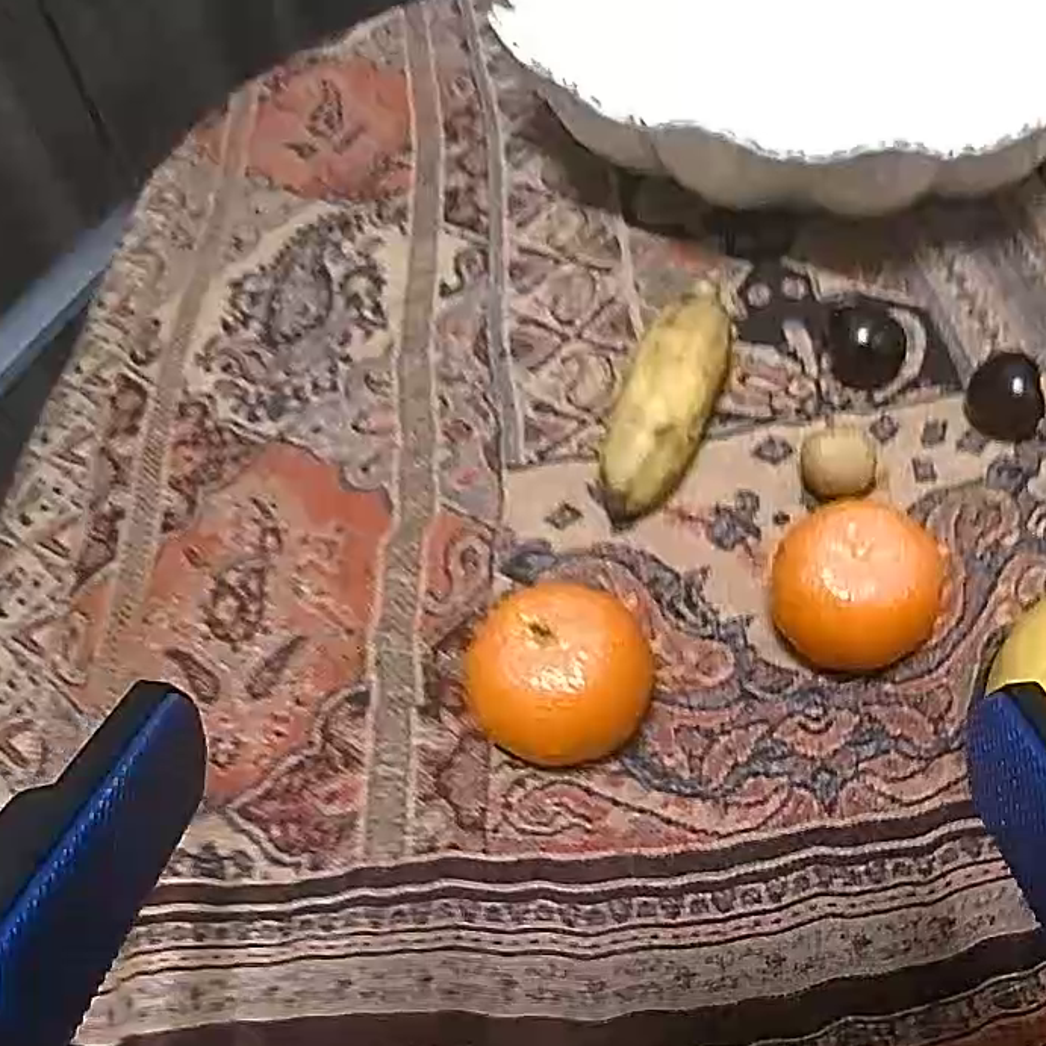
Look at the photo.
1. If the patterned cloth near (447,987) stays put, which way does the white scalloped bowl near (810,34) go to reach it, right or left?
left
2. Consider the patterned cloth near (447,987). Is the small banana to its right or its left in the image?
right
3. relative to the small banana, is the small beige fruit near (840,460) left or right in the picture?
right
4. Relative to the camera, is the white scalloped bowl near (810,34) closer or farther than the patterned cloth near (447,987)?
farther
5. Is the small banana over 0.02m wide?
yes
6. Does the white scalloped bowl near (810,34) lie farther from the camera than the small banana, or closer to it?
farther
